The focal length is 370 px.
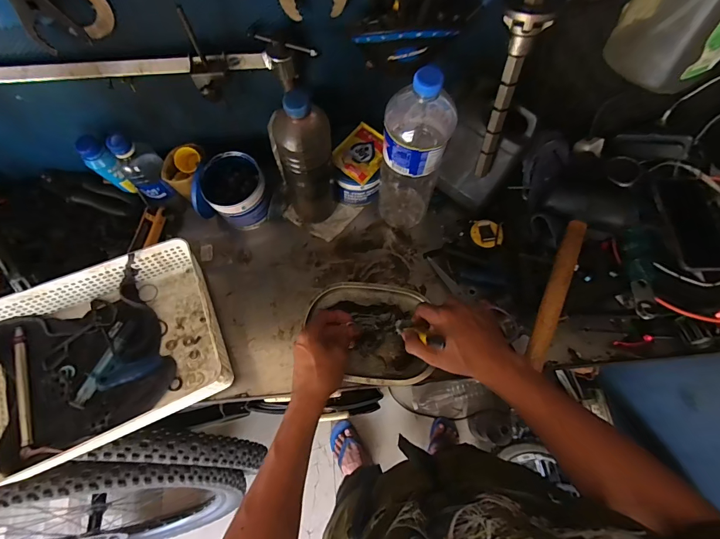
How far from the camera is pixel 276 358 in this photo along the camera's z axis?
23.34 inches

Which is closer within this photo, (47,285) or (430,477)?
(430,477)

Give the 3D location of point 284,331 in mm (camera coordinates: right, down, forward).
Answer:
(-124, 102, 608)

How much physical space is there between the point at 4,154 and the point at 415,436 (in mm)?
1308

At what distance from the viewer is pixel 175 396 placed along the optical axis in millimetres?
560

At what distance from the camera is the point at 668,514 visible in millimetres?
334

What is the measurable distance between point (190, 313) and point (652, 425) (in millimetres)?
1035

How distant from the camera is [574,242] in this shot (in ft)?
1.795

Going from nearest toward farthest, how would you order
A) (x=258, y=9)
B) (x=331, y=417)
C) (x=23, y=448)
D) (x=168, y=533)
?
(x=258, y=9) < (x=23, y=448) < (x=331, y=417) < (x=168, y=533)

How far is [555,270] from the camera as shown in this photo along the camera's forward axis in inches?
21.56

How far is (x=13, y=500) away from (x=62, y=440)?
0.322 m

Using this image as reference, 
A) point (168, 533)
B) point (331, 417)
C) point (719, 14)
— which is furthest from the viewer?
point (168, 533)

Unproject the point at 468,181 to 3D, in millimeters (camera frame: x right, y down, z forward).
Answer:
(185, -151, 636)

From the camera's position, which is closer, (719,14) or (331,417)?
(719,14)

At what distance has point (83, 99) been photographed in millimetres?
536

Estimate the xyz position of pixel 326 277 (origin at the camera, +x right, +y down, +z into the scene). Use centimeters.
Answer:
(-5.9, 1.4, 64.4)

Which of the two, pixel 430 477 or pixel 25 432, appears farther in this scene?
pixel 25 432

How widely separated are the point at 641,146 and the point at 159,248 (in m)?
0.793

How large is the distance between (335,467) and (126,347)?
949mm

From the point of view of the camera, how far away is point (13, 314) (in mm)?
565

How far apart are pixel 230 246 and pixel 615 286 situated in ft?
2.093

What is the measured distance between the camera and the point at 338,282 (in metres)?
0.623

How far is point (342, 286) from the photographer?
61.7cm
